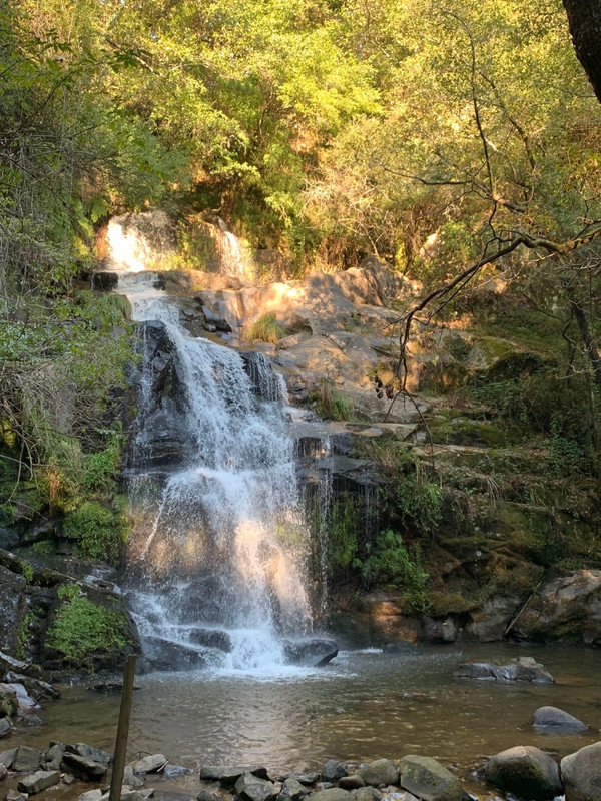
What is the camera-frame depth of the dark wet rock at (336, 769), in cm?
550.8
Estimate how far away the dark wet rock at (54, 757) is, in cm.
553.1
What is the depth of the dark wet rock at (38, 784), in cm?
507.0
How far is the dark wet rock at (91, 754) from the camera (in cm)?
560.9
